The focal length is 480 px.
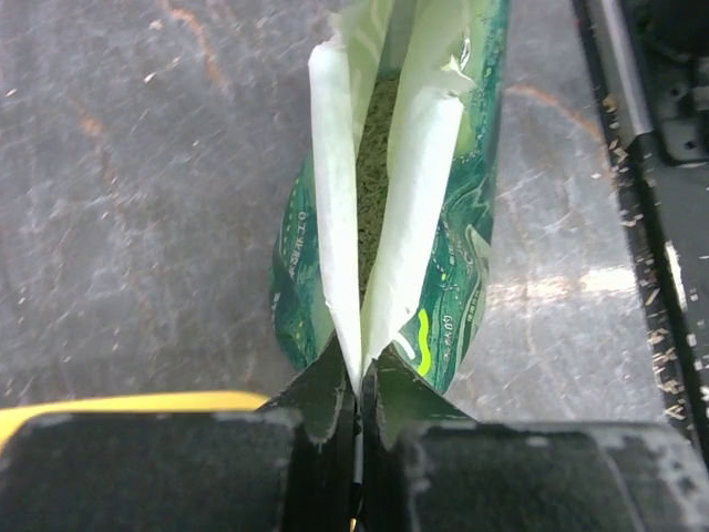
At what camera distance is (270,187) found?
1.106 ft

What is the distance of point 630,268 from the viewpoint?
0.304 meters

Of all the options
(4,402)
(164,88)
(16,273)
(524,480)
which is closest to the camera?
(524,480)

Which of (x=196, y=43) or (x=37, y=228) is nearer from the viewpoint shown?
(x=37, y=228)

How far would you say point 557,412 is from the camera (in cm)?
28.5

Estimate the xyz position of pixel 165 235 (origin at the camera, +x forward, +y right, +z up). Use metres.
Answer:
(0.335, -0.131, 0.021)

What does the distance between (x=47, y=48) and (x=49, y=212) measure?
141 millimetres

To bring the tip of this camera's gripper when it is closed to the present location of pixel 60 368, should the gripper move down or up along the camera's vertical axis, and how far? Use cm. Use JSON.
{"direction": "down", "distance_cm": 4.9}

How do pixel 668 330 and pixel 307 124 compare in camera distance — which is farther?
pixel 307 124

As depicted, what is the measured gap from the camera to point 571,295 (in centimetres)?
30.2

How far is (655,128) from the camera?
1.049ft

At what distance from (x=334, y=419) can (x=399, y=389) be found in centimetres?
1.9

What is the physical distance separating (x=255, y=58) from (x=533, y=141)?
0.705 feet

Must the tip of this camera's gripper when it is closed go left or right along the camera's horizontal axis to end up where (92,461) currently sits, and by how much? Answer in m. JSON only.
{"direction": "left", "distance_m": 0.020}

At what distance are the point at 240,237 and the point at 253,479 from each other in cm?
30.8

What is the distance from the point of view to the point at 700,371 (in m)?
0.284

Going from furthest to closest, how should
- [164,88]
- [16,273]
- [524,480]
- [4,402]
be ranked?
[164,88] → [16,273] → [4,402] → [524,480]

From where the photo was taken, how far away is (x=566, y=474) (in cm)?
3.2

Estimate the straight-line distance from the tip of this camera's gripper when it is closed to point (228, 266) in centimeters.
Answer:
19.8

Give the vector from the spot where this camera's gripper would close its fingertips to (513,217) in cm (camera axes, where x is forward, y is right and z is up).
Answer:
(16.8, 10.4, 5.1)

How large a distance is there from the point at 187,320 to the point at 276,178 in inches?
4.48

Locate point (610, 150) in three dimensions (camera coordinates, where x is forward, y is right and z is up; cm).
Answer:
(32.6, 17.8, 8.0)

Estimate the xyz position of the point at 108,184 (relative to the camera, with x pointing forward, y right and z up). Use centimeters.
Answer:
(34.9, -17.8, 5.9)

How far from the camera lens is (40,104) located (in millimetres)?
370

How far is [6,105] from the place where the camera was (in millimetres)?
373

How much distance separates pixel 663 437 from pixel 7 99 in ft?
1.540

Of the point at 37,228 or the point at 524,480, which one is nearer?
the point at 524,480
